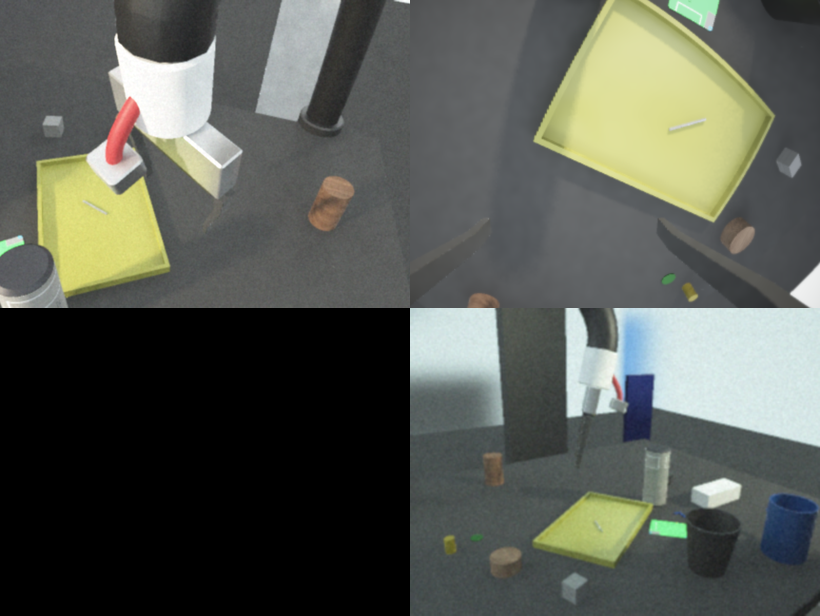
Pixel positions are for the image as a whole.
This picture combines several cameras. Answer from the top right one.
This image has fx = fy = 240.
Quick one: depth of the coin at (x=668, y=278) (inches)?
It's roughly 12.4 in from the lens.
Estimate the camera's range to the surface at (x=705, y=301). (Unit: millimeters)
The surface at (x=705, y=301) sits about 1994 mm away.
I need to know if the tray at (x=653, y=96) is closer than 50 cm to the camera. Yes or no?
yes
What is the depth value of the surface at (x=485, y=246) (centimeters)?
It's about 22.6 cm away.
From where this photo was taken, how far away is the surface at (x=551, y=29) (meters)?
0.177 m from the camera.
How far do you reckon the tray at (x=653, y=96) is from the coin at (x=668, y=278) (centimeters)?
Roughly 26.0 cm in a straight line.
